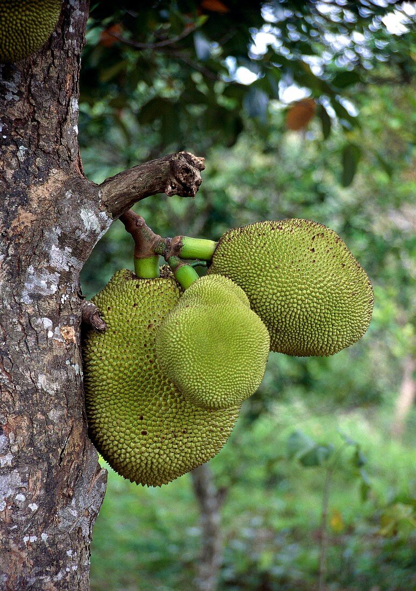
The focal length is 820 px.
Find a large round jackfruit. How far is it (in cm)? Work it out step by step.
Location: (143, 390)
Edges: (113, 276), (166, 482)
Span in the image = √((166 − 113)² + (482 − 276)²) = 213 px
Real span ≈ 35.6 cm
Depth = focal length × real span / span in the image = 820 × 35.6 / 213 = 137.1 cm
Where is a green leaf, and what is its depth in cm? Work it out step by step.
Location: (350, 163)
Edges: (345, 186), (353, 143)
Span in the image = √((353 − 345)² + (186 − 143)²) = 44 px
Real span ≈ 11.4 cm
Depth = focal length × real span / span in the image = 820 × 11.4 / 44 = 212.5 cm
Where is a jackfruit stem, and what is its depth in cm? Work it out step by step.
Location: (196, 248)
Edges: (180, 247), (214, 249)
Span in the image = √((214 − 180)² + (249 − 247)²) = 34 px
Real span ≈ 6.2 cm
Depth = focal length × real span / span in the image = 820 × 6.2 / 34 = 149.5 cm
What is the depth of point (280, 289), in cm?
138.9
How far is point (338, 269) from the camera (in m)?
1.405
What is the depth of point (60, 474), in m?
1.223
